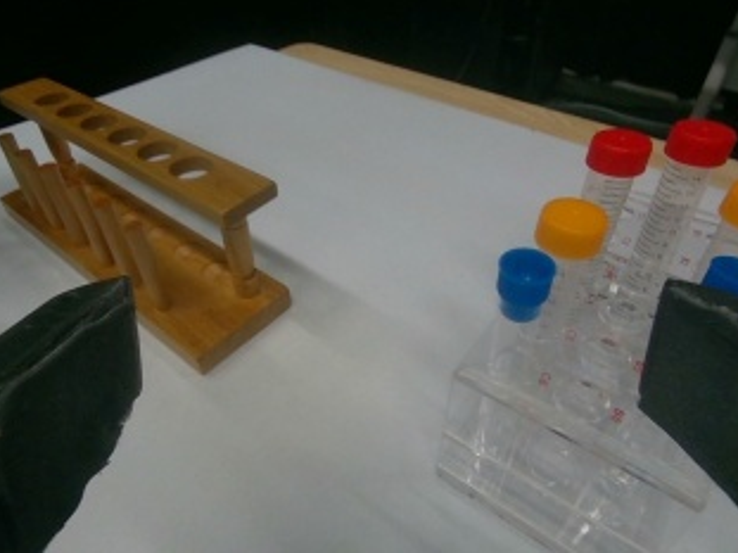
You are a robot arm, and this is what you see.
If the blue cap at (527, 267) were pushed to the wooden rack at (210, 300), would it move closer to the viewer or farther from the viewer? farther
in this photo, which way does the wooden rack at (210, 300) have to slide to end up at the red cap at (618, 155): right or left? right
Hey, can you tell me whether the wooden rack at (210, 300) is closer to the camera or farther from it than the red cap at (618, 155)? farther
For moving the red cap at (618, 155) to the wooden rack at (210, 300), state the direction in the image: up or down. down
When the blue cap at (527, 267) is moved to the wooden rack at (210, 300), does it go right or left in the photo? left
